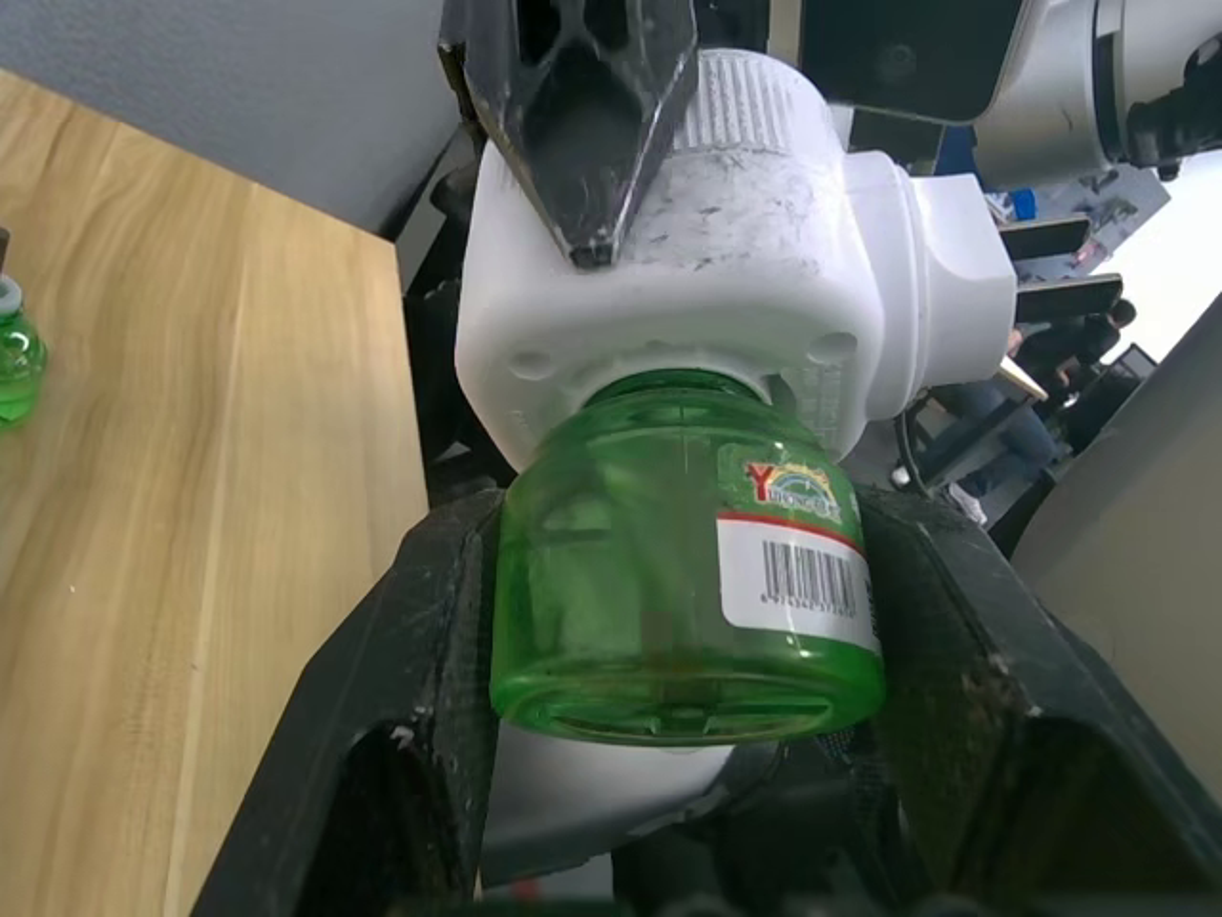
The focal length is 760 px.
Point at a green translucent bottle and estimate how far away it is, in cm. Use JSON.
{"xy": [684, 602], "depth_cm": 6.5}
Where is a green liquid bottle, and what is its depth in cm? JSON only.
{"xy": [23, 352], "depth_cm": 26.6}
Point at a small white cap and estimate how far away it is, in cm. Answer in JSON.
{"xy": [10, 295], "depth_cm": 25.3}
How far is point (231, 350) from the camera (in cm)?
37.1
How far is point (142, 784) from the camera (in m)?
0.211
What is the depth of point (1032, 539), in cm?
26.8
